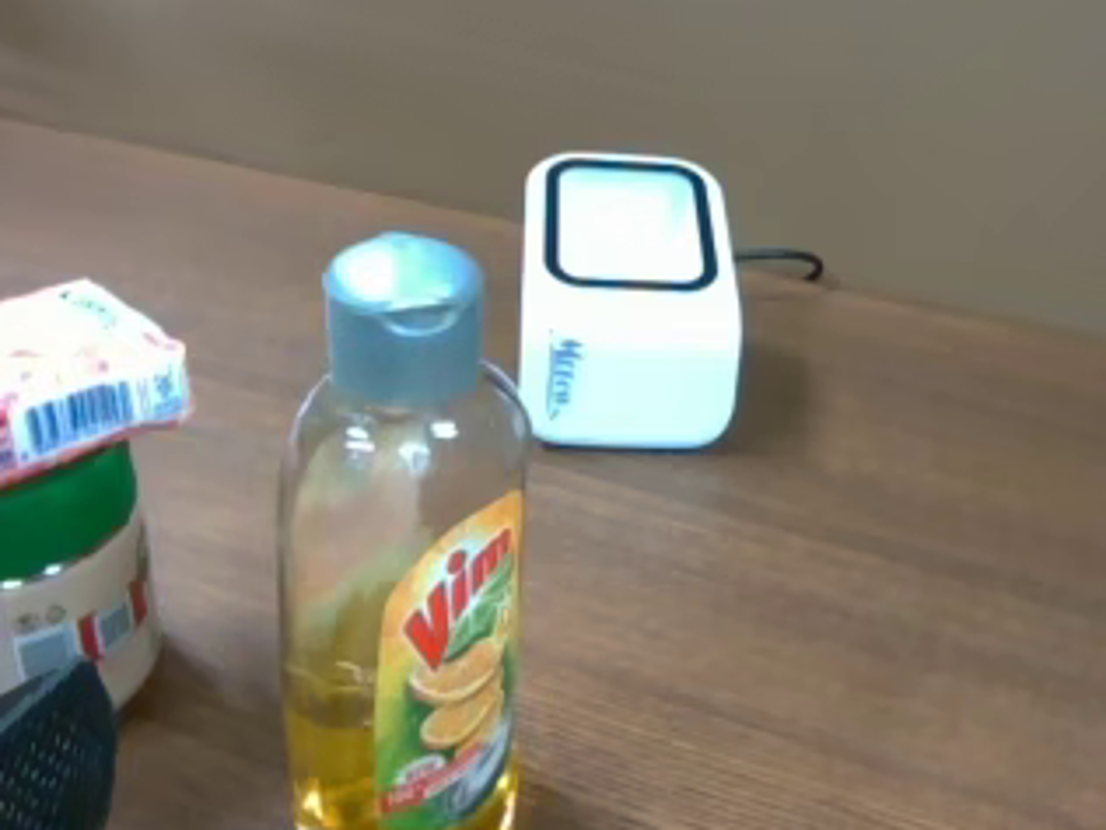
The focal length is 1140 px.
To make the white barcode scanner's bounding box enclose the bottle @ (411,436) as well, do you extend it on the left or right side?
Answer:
left
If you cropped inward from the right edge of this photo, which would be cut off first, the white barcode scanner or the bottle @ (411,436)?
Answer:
the white barcode scanner
